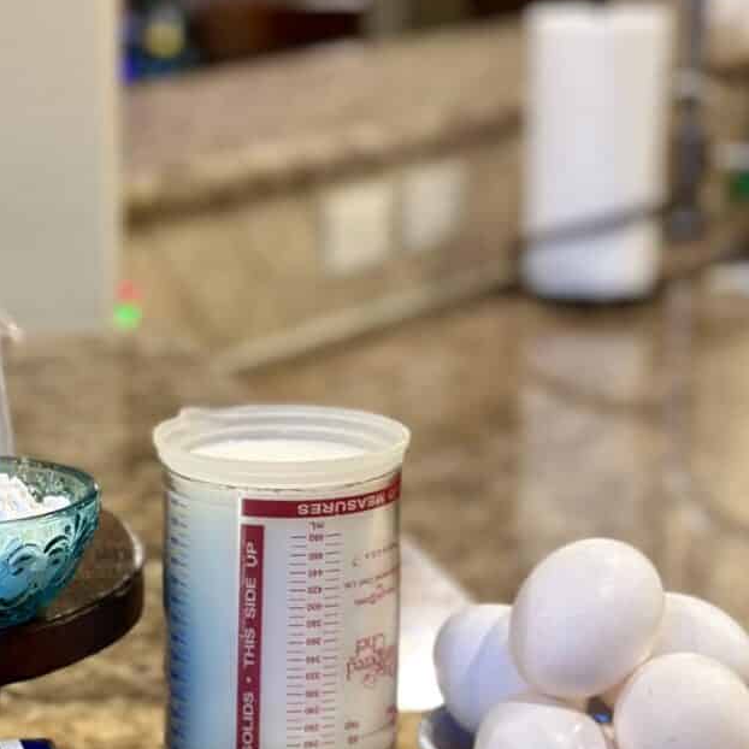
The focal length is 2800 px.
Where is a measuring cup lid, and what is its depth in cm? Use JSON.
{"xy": [279, 446], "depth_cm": 94.3}
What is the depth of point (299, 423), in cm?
96.2
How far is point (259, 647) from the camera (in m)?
0.91
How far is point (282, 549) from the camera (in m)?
0.89
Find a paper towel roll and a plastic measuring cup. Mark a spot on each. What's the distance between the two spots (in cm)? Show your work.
Paper towel roll: at (594, 148), depth ≈ 246.9 cm
Plastic measuring cup: at (283, 590), depth ≈ 89.8 cm
Offset in the image plane ≈ 52.1 cm
Depth offset = 246.9 - 89.8 = 157.1 cm
Total distance = √(offset in the image plane² + depth offset²) = √(52.1² + 157.1²) = 165.5 cm
